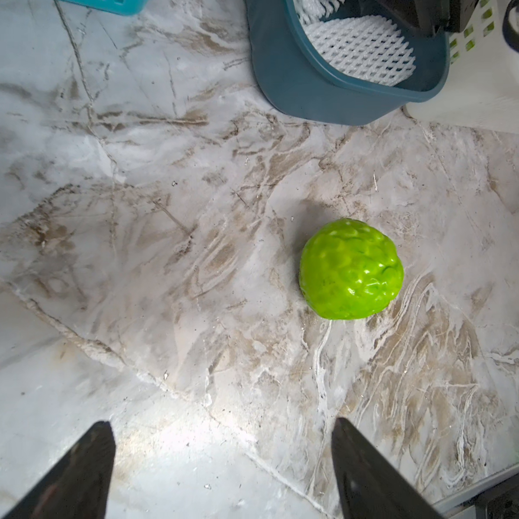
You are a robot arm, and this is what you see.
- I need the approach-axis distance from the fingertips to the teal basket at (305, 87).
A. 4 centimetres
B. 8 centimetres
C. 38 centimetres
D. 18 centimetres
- D.
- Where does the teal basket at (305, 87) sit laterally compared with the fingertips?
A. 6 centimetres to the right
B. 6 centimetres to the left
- A.
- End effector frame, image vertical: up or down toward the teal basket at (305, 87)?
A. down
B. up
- B.
